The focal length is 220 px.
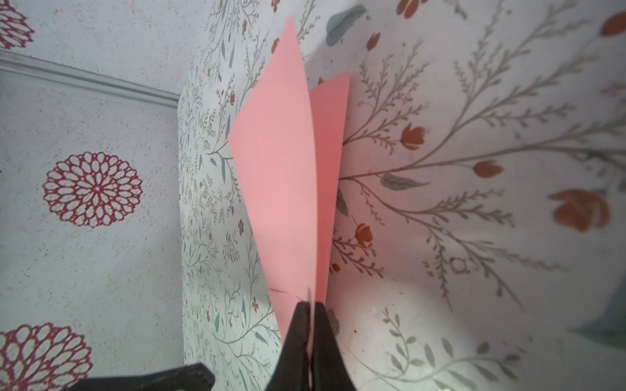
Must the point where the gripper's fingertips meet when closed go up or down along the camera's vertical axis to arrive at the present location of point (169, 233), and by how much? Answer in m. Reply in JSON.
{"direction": "down", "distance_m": 0.062}

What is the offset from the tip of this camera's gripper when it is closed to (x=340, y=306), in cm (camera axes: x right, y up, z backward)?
(1.9, -1.7, -4.0)

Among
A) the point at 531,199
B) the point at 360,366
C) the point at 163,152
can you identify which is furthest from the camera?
the point at 163,152

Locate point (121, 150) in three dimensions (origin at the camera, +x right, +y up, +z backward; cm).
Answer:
(-48.9, 9.6, -56.1)

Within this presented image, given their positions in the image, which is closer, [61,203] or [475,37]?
[475,37]

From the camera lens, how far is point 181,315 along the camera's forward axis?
59.0cm

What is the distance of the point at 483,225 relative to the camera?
0.263 feet

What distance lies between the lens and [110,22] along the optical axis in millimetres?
406

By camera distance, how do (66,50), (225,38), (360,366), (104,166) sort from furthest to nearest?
1. (104,166)
2. (66,50)
3. (225,38)
4. (360,366)

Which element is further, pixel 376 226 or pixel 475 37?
pixel 376 226

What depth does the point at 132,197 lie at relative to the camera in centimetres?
56.2

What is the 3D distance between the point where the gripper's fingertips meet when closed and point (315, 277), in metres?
0.015

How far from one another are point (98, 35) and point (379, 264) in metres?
0.639

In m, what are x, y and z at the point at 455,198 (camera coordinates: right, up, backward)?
(0.057, -0.003, -0.087)

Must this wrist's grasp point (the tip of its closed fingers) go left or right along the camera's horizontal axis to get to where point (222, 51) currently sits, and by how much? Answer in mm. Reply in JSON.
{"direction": "left", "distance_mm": 122}

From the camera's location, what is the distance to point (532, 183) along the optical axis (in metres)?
0.070

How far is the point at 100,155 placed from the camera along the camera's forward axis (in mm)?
535

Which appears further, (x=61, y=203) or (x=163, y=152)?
(x=163, y=152)

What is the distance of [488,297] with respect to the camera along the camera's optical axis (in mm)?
79

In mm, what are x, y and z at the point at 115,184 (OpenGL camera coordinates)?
(-489, 13, -545)

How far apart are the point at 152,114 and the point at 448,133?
74.9cm

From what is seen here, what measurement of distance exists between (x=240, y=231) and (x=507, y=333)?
23.5cm

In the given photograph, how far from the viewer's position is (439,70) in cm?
9.1

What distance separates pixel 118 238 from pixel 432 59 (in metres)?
0.705

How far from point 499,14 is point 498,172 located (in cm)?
5.2

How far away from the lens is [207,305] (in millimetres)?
360
